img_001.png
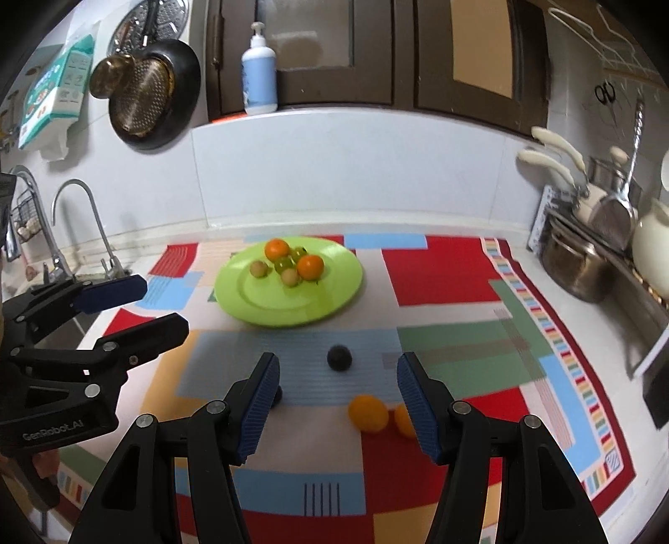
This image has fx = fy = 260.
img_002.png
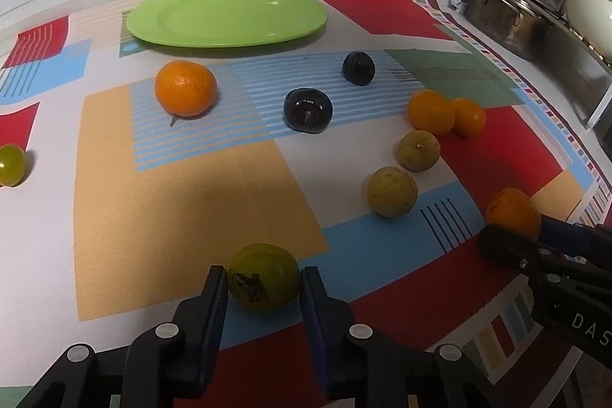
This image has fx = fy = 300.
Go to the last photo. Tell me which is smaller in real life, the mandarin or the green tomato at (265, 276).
the green tomato
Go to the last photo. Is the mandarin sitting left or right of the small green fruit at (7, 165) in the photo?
right
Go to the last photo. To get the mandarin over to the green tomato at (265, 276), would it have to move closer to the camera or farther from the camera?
closer
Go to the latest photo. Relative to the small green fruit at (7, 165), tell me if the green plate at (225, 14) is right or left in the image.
right
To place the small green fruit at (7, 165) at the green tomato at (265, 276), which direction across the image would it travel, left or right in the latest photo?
right
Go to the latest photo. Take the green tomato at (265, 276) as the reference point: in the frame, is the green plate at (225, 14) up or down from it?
up
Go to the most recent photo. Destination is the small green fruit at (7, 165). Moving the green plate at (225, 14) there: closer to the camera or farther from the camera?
closer
